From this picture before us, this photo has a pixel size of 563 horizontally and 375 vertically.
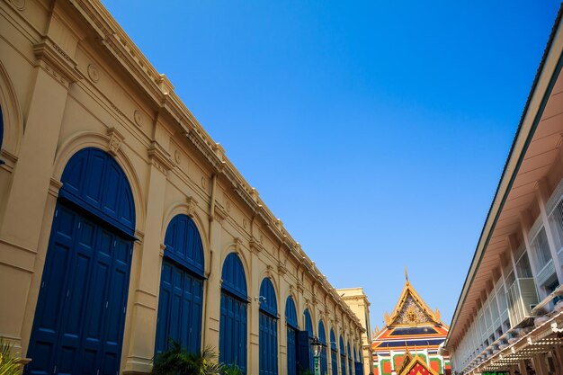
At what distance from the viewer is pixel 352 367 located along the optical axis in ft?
143

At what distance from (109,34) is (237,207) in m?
10.2

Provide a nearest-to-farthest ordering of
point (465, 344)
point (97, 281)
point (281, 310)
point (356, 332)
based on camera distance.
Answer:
point (97, 281) < point (281, 310) < point (465, 344) < point (356, 332)

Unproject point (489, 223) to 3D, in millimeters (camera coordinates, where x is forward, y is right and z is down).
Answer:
(13102, 5460, 943)

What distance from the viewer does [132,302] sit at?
498 inches

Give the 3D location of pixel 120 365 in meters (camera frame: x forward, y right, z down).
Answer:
(11.83, -3.82, 4.22)

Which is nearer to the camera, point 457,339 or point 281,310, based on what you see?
point 281,310

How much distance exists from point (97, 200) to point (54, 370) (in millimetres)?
3866

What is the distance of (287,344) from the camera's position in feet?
83.8

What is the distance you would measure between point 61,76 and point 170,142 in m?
5.10

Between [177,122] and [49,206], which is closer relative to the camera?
[49,206]

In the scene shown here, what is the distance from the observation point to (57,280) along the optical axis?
10188 mm

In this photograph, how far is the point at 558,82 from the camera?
7.04 meters

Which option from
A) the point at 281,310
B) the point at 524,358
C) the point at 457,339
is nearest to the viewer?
the point at 524,358

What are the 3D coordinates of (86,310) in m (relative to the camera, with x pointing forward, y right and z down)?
(10.94, -4.26, 2.70)

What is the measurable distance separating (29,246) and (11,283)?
0.77m

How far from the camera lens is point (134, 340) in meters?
12.3

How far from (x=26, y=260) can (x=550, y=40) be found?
9351mm

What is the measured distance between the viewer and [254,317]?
20891 mm

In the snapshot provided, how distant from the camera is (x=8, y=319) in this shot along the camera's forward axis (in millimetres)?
8711

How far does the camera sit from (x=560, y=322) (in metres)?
8.97

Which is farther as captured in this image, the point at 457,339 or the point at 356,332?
the point at 356,332

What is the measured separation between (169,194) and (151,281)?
3.03 meters
